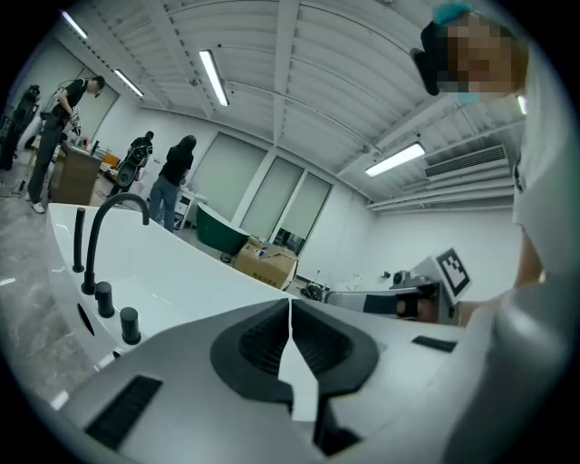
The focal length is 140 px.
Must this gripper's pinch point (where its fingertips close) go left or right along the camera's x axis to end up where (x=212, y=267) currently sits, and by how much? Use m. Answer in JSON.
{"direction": "left", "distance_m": 0.524}

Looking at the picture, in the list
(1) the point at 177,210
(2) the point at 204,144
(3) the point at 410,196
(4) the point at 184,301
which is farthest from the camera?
(2) the point at 204,144

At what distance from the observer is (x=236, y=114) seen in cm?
262.6

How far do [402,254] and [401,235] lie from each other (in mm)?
476

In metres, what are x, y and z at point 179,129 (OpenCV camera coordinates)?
(-3.252, -3.069, 2.840)

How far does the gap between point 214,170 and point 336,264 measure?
13.586 feet

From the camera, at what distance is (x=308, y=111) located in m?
1.93

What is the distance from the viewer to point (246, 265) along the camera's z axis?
1794 millimetres

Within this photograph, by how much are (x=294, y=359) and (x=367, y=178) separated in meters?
3.66

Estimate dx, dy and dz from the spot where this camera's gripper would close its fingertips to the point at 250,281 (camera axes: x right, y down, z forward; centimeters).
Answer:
(-26.6, 27.8, 75.8)

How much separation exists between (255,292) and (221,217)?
2666mm

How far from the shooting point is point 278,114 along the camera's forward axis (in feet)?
6.90

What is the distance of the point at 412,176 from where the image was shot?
203.1 cm

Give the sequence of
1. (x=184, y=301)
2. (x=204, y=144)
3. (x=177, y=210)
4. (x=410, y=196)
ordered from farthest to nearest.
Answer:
1. (x=204, y=144)
2. (x=177, y=210)
3. (x=410, y=196)
4. (x=184, y=301)

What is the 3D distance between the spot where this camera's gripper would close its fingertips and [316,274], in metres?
3.66

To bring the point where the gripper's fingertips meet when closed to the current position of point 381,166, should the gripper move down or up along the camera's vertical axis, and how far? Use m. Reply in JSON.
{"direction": "up", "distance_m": 1.184}

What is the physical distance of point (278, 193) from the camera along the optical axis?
133.23 inches

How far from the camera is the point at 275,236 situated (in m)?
3.39

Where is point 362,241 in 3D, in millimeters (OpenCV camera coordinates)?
(2065, 272, 3613)

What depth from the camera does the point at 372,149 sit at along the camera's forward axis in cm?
183.7

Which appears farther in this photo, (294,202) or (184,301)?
(294,202)

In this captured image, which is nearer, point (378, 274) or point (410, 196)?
point (410, 196)

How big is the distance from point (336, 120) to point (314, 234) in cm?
251.3

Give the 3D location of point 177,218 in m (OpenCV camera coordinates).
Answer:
(-2.467, -0.289, 2.522)

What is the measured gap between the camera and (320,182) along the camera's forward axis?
3489 mm

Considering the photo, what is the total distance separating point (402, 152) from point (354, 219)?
229.2cm
